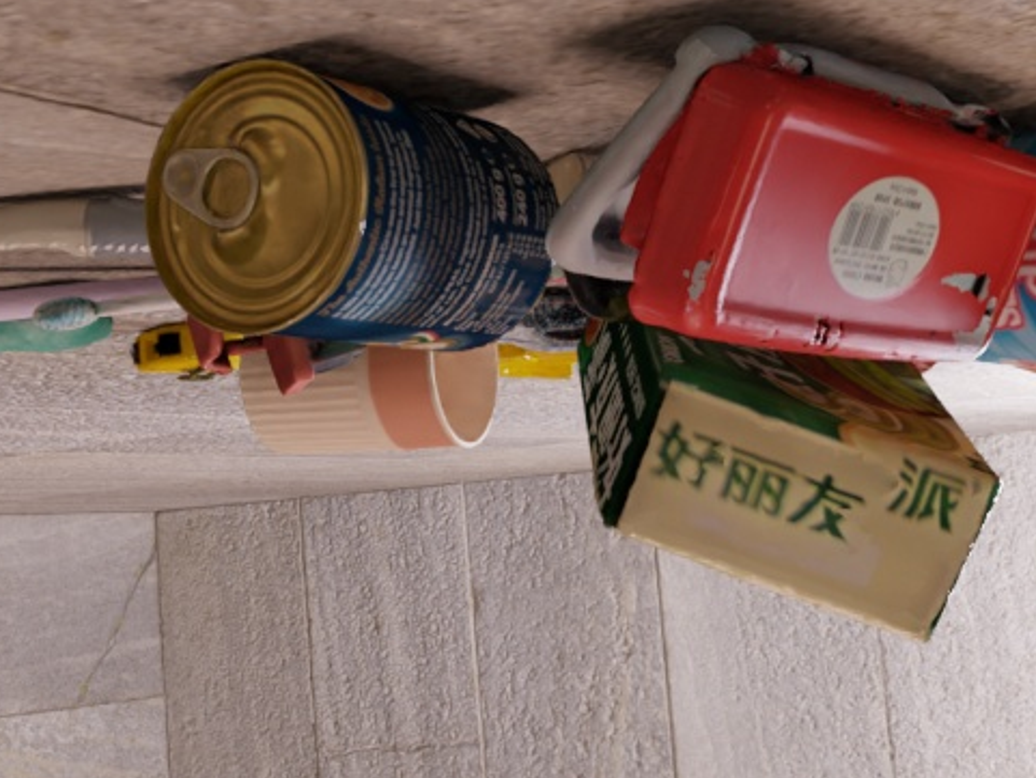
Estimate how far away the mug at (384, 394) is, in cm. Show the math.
Endpoints: (241, 400), (498, 387)
Actual size ≈ 12.9 cm
Size in pixels = √((498 − 241)² + (400 − 387)²) = 257 px
Focal length ≈ 1980 px
Depth = focal length × actual size / size in pixels = 1980 × 12.9 / 257 = 99.4 cm
